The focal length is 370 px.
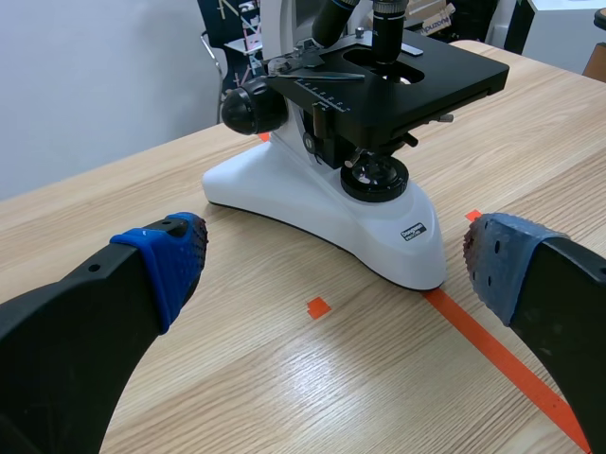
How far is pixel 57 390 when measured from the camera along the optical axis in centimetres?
6.8

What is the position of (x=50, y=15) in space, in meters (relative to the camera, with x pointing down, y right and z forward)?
(-0.690, -0.807, 1.164)

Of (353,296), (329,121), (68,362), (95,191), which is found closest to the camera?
(68,362)

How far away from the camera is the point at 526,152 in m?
0.501

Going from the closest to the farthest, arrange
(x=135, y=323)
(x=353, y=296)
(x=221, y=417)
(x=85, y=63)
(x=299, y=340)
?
(x=135, y=323)
(x=221, y=417)
(x=299, y=340)
(x=353, y=296)
(x=85, y=63)

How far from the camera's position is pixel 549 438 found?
0.871ft

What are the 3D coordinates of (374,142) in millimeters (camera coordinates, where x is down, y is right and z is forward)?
(-58, 43, 236)

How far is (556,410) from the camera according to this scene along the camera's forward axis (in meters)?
0.277

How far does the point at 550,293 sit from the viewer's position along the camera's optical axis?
0.087 meters

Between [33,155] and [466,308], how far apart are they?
5.097 ft

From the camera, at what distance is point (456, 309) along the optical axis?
34.2 cm

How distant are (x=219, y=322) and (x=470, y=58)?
1.021 feet

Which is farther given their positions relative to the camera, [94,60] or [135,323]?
[94,60]

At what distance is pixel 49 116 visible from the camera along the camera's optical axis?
4.275 feet

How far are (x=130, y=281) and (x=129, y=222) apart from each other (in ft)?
1.361

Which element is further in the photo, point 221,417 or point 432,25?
point 432,25

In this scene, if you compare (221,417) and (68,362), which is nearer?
(68,362)

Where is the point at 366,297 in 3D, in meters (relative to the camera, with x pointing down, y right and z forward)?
(0.062, 0.059, 0.360)

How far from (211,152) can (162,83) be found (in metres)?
1.079

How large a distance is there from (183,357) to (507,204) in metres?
0.389

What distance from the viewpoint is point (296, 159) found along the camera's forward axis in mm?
398

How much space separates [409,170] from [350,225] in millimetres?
183

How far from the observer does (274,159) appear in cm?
41.9
